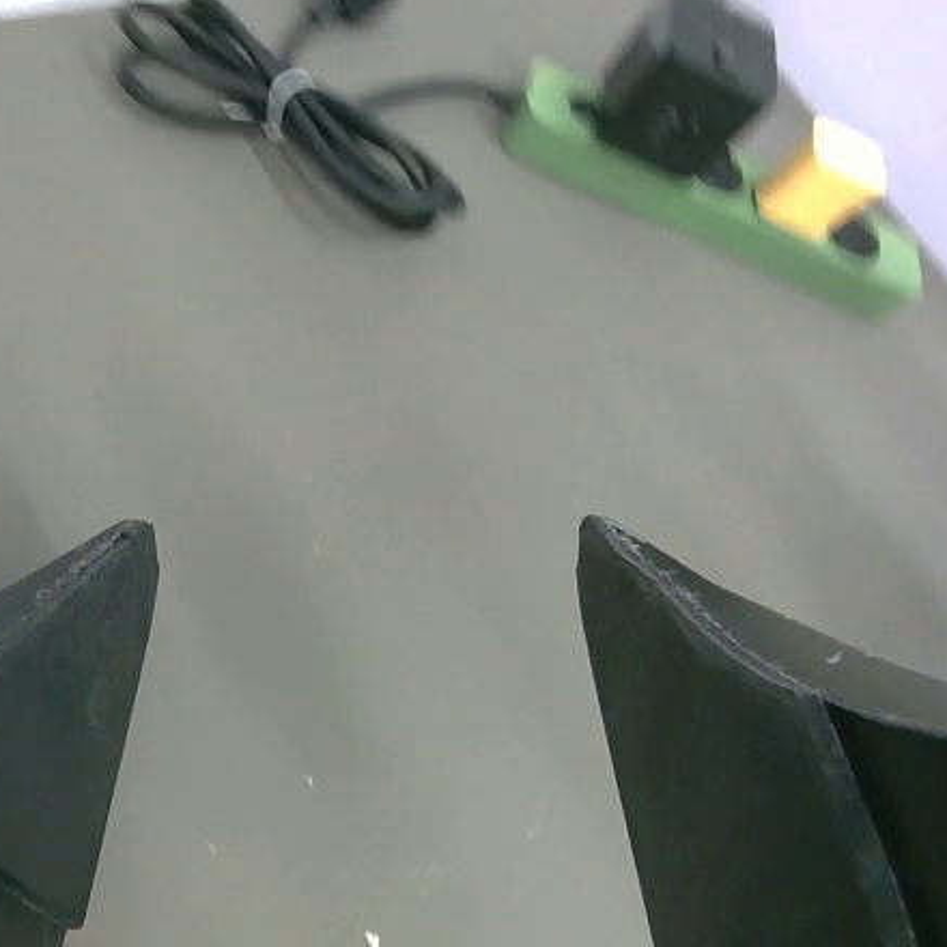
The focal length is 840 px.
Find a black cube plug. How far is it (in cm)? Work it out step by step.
Position in the image: (694, 74)
Edges: (630, 41), (744, 125)
Apparent size = sqrt((744 - 630)^2 + (125 - 41)^2) = 142 px
True size: about 6.9 cm
Depth = focal length * true size / apparent size = 840 * 6.9 / 142 = 40.8 cm
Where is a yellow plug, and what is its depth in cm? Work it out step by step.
Position in the image: (831, 177)
Edges: (792, 155), (857, 211)
Apparent size = sqrt((857 - 792)^2 + (211 - 155)^2) = 86 px
True size: about 4.5 cm
Depth = focal length * true size / apparent size = 840 * 4.5 / 86 = 44.0 cm
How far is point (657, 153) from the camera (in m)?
0.42
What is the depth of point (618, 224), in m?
0.45
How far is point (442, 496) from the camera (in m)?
0.34
